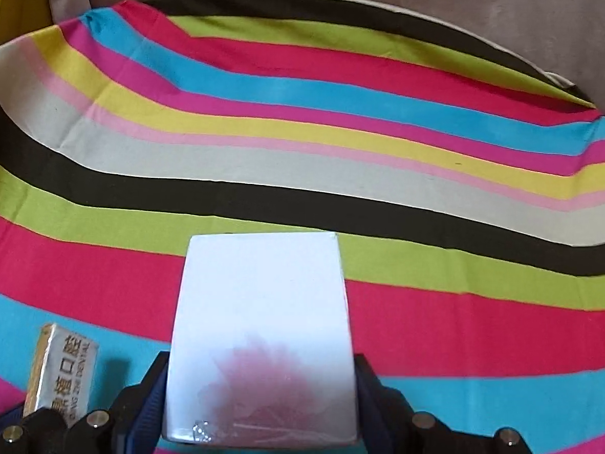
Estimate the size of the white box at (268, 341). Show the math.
Physical size ≈ 6.1 cm
Edges: (171, 341), (351, 341)
Apparent size = 351 - 171 = 180 px
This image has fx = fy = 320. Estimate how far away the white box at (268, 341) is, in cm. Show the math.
Distance = focal length × physical size / apparent size = 320 × 6.1 / 180 = 10.8 cm
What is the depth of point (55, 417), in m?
0.102
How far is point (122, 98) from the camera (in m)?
0.313
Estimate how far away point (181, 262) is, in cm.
22.2
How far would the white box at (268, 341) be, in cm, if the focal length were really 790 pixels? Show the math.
Distance = focal length × physical size / apparent size = 790 × 6.1 / 180 = 26.8 cm
